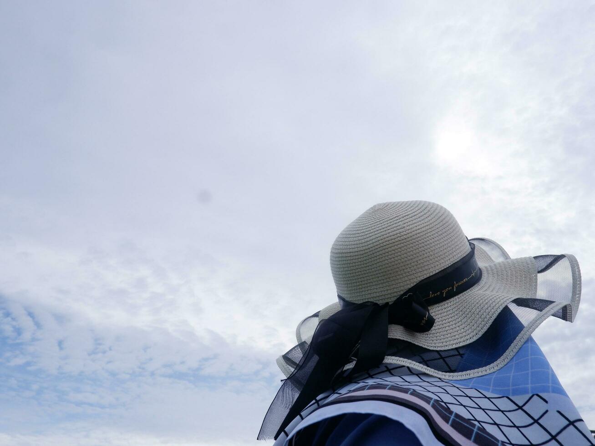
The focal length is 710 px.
What does the hat crown measure lengthwise, in centimetres?
17.8

What's the as-the-crow-flies distance from the hat brim at column 476, row 312 to the black ribbon bow at column 362, row 339, in centimetres?
15.6

How far is the hat brim from me, looking through this camera, in centimetres?
88.8

Estimate, in the real 3D scene, the distance from the wide-brimmed hat at column 421, row 303 to the hat crown at column 394, row 249. I need it in centimetres.
7.8

